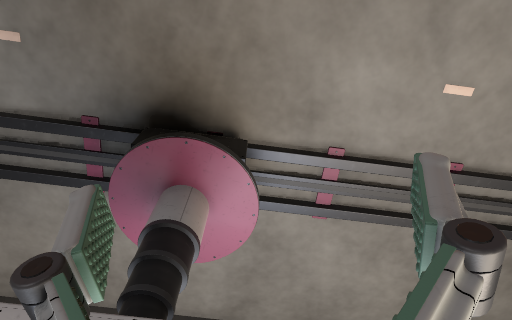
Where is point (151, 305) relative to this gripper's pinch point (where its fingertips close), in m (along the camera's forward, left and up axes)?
(0.532, 0.210, -0.279)

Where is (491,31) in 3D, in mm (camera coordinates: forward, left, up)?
(1067, -734, 401)

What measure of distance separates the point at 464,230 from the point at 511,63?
1.312 m

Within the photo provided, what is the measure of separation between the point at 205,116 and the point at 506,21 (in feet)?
3.284

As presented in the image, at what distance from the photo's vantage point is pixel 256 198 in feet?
3.460

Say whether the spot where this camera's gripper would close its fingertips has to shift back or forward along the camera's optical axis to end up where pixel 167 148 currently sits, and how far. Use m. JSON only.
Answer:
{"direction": "forward", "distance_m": 0.828}

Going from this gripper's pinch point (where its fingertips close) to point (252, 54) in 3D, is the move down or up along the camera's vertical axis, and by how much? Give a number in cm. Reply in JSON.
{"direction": "up", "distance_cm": 35.8}

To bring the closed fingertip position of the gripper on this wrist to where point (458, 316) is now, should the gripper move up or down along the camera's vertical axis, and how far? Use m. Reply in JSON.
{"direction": "down", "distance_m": 0.024}

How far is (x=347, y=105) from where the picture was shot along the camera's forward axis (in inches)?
46.60

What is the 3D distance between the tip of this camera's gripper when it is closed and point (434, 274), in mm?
85

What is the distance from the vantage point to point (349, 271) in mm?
1523

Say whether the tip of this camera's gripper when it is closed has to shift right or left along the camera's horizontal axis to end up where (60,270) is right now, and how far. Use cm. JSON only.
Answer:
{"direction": "left", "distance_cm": 6.1}

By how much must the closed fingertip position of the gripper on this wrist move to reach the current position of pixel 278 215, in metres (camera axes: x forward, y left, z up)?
(1.239, -0.092, -0.212)

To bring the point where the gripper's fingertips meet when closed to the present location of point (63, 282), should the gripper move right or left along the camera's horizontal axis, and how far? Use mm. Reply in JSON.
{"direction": "left", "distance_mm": 57}

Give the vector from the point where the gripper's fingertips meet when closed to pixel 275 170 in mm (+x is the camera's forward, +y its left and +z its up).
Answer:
(1146, -75, -26)

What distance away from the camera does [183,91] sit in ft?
3.855

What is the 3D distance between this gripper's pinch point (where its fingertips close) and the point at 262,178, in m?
1.133

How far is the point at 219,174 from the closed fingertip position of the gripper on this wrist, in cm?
86.9

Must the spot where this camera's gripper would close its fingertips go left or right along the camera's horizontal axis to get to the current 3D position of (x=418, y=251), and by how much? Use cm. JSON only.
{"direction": "right", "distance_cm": 5.4}

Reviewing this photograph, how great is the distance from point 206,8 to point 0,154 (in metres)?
0.964
